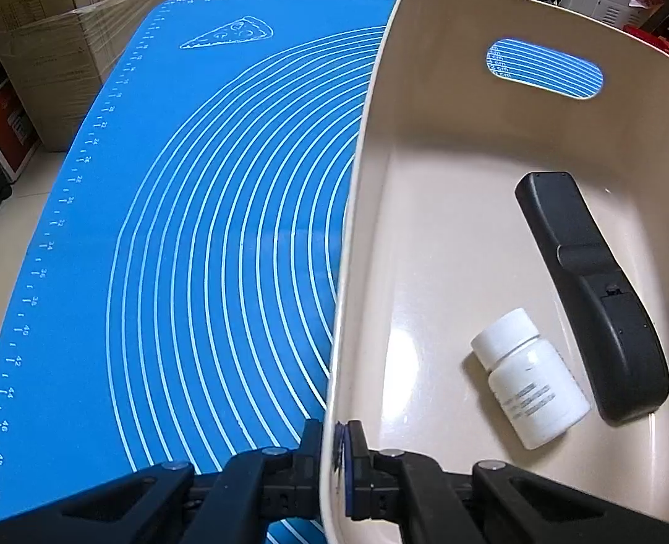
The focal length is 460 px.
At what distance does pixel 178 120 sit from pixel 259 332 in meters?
0.192

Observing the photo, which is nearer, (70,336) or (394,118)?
(70,336)

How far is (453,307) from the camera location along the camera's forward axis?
0.247 m

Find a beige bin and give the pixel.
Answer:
[371, 176]

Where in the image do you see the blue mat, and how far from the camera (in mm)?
(186, 226), 276 mm

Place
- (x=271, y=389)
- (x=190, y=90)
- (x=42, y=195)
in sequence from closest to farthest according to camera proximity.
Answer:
(x=271, y=389), (x=190, y=90), (x=42, y=195)

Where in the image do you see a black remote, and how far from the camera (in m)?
(591, 294), 0.236 m

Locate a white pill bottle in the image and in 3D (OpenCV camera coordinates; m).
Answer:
(529, 380), at (0.088, 0.047, 0.190)

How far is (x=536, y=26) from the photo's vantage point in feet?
0.775

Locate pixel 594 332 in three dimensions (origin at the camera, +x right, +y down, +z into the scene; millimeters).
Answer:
(145, 31, 226)

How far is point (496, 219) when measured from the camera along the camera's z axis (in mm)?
282

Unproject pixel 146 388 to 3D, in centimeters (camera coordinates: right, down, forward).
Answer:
(-9.8, 5.9, 22.1)

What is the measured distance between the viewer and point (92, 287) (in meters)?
0.252

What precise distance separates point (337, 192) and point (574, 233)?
0.506 feet

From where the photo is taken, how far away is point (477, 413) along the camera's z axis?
21.6cm

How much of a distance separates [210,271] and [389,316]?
4.11 inches

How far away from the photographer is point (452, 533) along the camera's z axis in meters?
0.063

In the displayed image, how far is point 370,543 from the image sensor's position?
17.8cm

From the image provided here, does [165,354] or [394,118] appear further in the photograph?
[394,118]

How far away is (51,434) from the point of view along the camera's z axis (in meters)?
0.204

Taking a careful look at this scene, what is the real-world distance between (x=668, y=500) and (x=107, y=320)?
335mm
